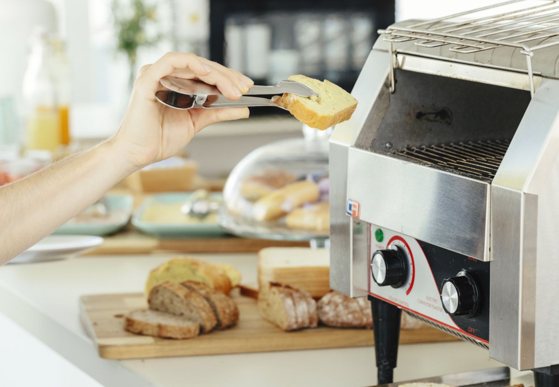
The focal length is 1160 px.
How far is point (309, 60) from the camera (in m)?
3.986
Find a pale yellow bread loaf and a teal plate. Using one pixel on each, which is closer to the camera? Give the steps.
Pale yellow bread loaf: at (195, 273), depth ≈ 203.4 cm
Teal plate: at (175, 227), depth ≈ 239.6 cm
Depths: 203.4 < 239.6
Answer: pale yellow bread loaf
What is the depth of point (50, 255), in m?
2.067
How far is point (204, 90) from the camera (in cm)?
159.3
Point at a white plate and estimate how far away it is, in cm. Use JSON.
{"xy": [57, 248], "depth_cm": 206.1}
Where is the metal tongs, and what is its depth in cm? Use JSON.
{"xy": [217, 99], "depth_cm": 158.7}
